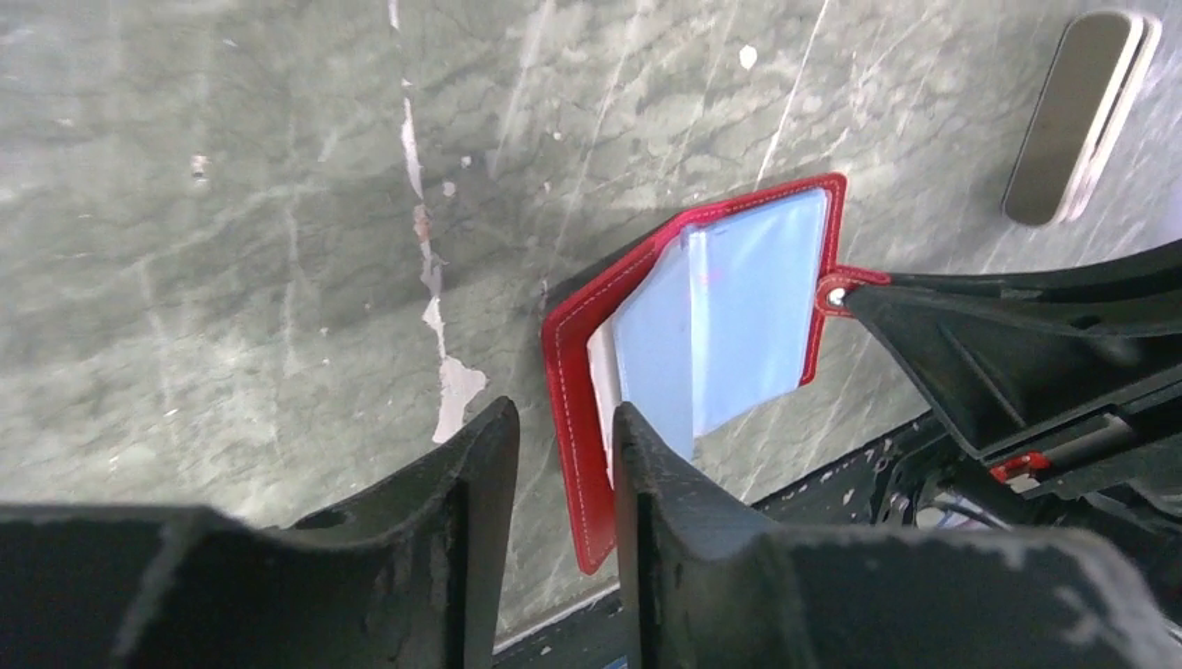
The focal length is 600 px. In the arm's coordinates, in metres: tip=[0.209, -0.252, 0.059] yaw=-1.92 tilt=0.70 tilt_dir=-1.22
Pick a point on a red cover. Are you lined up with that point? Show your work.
Red cover: pixel (580, 314)
Going straight down, the gripper lands at: (477, 328)
Offset right in the image ≈ 0.035 m
Offset up in the image ≈ -0.001 m
Image right, in the arm's axes = (cos(yaw), sin(yaw)) = (cos(-1.92), sin(-1.92)) = (-0.342, -0.940)
Image up, in the arm's axes = (-sin(yaw), cos(yaw)) = (0.940, -0.342)
Move = offset right * image right + offset up * image up = 0.035 * (-0.342, -0.940) + (-0.001) * (0.940, -0.342) = (-0.013, -0.033) m
Goal = tip + move = (0.209, -0.252) + (-0.013, -0.033) = (0.196, -0.285) m
Distance to move = sqrt((-0.013)^2 + (-0.033)^2) = 0.035 m
Lined up (within 0.02 m)? 0.035 >= 0.02, so no
